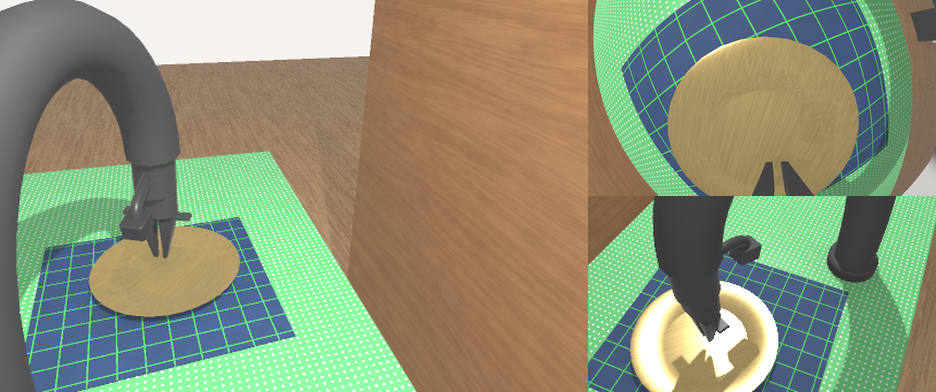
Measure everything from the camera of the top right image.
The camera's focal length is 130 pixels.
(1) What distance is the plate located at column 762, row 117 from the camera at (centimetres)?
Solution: About 13 cm.
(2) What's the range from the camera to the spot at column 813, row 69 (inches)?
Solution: About 4 in.
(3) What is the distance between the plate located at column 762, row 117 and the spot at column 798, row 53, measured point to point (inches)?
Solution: About 3 in.
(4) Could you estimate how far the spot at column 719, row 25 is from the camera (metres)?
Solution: About 0.11 m.
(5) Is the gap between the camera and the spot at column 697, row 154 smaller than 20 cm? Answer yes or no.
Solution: Yes.
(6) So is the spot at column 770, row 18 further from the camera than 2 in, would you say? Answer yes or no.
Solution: Yes.
